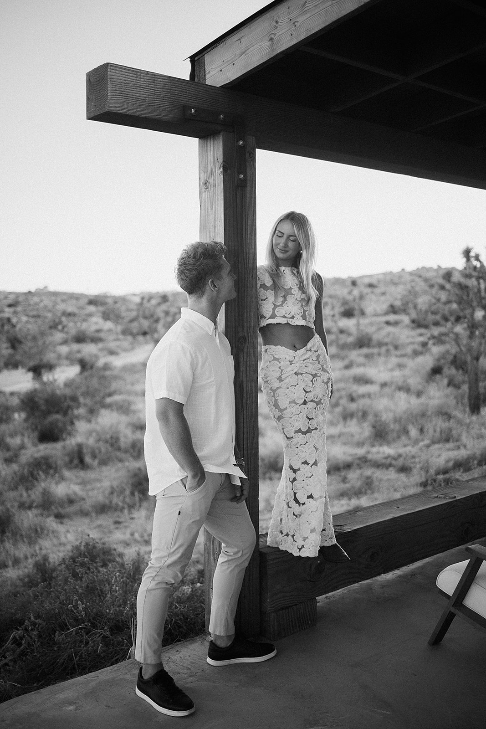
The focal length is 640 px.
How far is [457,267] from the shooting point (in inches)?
449

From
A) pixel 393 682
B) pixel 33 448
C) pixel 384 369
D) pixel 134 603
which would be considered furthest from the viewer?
pixel 384 369

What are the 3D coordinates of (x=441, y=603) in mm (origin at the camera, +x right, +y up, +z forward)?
(1076, -1292, 3443)

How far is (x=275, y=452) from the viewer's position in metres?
9.52

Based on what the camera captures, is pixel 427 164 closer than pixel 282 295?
No

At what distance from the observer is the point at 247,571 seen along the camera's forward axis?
297cm

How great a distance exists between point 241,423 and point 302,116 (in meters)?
1.57

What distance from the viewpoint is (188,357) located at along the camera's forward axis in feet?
7.80

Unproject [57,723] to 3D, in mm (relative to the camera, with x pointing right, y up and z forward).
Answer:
(-678, -1309, 2318)

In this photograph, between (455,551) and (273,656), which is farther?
(455,551)

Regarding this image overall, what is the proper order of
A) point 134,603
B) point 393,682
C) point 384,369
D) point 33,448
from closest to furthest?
point 393,682 < point 134,603 < point 33,448 < point 384,369

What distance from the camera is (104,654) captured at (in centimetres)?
326

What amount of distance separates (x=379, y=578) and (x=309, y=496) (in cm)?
113

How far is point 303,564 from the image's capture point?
10.2ft

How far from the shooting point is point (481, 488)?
4.17 m

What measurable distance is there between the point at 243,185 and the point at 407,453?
8.34m

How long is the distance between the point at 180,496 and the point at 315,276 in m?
1.37

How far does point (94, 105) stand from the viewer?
246cm

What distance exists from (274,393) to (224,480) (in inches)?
23.9

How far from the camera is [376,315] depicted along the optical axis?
11.3 m

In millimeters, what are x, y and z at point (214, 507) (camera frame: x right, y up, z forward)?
(-116, -589, 2621)

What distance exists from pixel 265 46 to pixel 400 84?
0.90m

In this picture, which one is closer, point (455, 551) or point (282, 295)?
point (282, 295)
